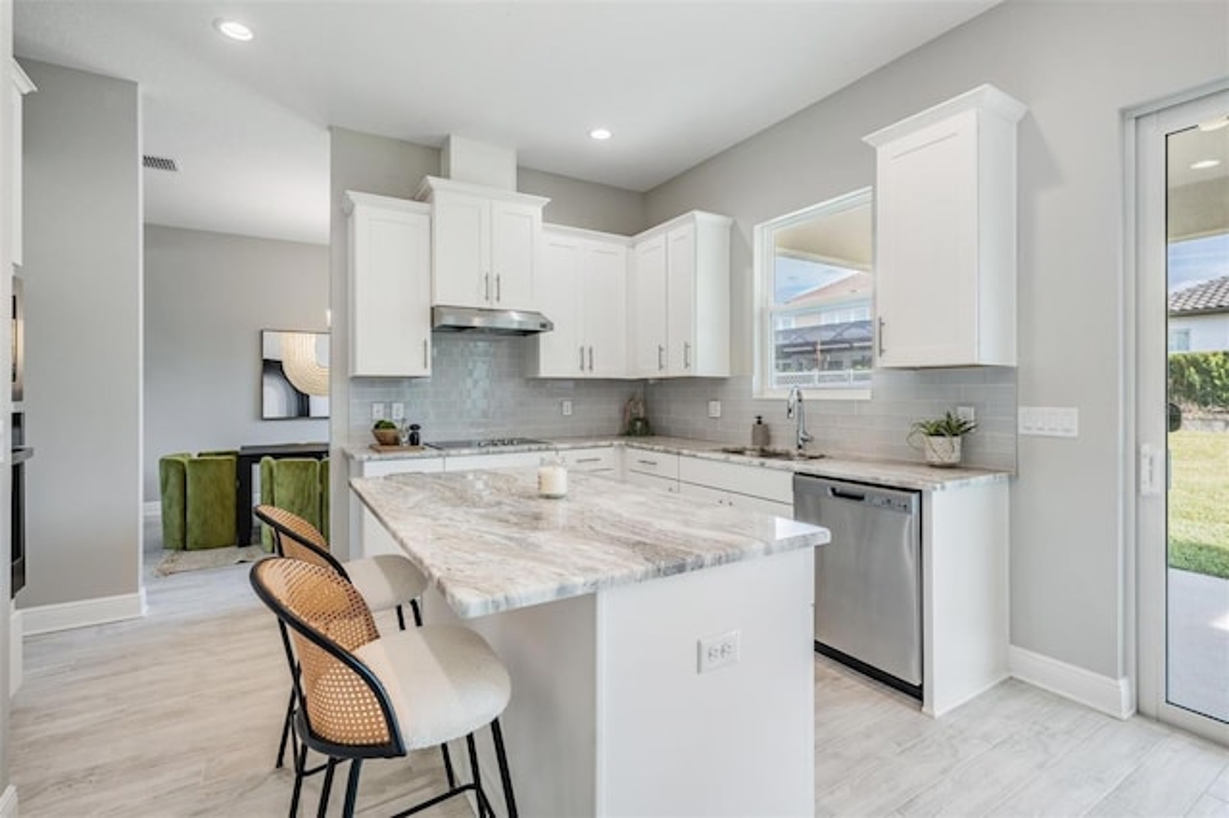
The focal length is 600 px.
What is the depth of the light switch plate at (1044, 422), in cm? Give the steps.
Edges: (1017, 421), (1078, 423)
Actual span: about 26.0 cm
Span in the image = sqrt((1078 - 1017)^2 + (423 - 421)^2) = 61 px
Depth = focal length * actual span / span in the image = 600 * 26.0 / 61 = 255.7 cm
